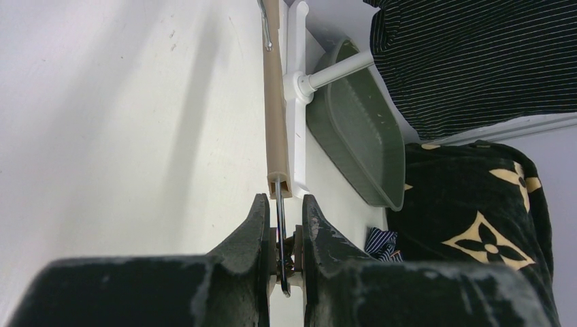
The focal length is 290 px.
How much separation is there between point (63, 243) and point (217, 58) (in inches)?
10.30

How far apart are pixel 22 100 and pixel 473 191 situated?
29.36 inches

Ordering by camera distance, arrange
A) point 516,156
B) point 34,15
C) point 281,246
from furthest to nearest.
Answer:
1. point 516,156
2. point 34,15
3. point 281,246

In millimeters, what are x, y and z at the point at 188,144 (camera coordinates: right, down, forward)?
(-113, -22, 316)

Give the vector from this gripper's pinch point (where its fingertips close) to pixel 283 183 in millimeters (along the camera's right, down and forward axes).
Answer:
(-3, -9, -1)

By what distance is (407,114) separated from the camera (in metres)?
0.347

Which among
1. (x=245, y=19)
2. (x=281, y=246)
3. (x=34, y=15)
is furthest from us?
(x=245, y=19)

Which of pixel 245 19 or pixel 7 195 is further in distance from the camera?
pixel 245 19

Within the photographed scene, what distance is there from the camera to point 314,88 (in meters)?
0.468

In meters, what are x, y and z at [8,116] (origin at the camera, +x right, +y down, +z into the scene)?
(-0.200, -0.033, 0.204)

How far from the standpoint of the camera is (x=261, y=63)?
447 millimetres

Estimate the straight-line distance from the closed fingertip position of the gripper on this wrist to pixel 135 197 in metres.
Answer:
0.179

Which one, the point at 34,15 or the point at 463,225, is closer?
the point at 34,15

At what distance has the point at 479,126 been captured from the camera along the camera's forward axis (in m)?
0.318

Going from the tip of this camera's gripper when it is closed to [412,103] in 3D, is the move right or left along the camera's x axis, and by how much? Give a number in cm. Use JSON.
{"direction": "right", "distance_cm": 14.0}

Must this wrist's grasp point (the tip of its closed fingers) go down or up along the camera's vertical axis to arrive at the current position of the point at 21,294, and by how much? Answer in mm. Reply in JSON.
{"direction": "down", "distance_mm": 67}

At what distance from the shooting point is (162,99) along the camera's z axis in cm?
30.2

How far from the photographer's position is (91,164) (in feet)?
0.782

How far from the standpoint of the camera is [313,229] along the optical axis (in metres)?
0.099

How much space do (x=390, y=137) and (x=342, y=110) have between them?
0.203 meters

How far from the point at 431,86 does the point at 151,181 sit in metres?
0.309

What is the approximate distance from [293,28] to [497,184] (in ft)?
1.808

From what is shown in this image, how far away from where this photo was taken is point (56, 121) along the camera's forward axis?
225mm

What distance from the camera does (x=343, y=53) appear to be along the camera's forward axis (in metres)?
0.603

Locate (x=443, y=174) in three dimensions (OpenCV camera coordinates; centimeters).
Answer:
(35.5, 2.4, 69.1)

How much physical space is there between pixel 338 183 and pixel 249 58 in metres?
0.281

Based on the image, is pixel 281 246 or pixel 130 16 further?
pixel 130 16
